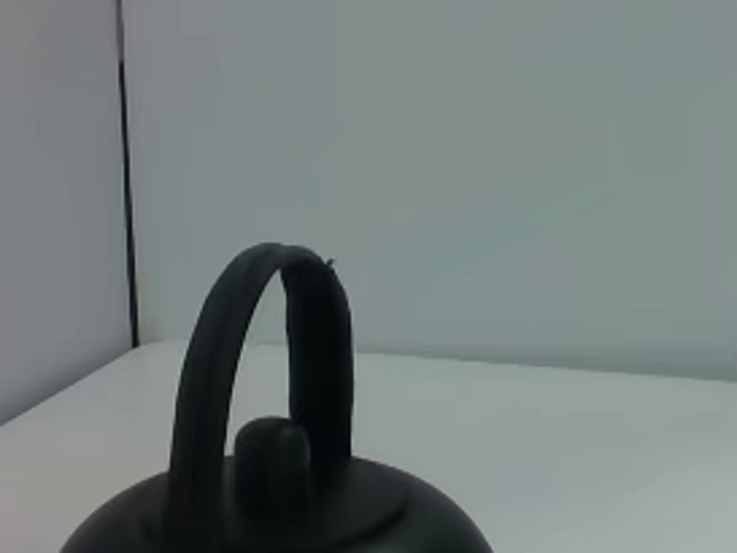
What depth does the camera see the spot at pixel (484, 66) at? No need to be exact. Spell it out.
eighty-three centimetres
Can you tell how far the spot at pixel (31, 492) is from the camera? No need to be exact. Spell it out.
seventy-two centimetres
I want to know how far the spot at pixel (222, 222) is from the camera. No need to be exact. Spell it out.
ninety-one centimetres
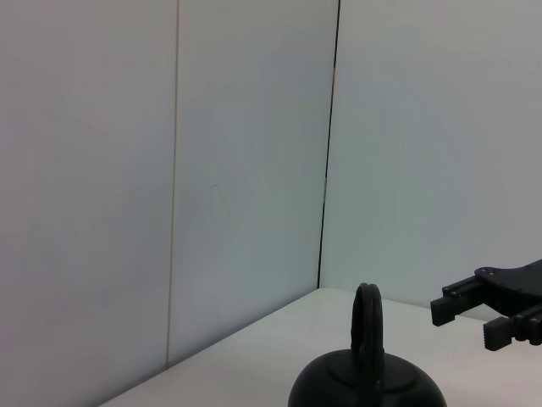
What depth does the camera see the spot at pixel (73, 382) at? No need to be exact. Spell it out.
fifty-one centimetres
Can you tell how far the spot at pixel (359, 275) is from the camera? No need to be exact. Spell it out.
ninety-three centimetres
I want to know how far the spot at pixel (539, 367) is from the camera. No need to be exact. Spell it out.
sixty-six centimetres
